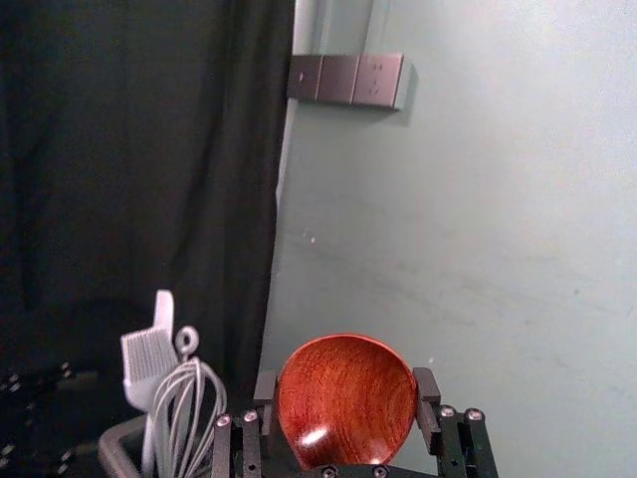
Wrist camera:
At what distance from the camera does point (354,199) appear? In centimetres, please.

About 79.9 cm.

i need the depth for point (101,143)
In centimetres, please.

Roughly 70.1 cm.

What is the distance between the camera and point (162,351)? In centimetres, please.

Close to 27.0 cm.

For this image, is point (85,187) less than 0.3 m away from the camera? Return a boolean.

false

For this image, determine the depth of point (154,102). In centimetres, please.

Close to 73.2 cm.

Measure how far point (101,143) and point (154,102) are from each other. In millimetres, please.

Looks like 124 mm.

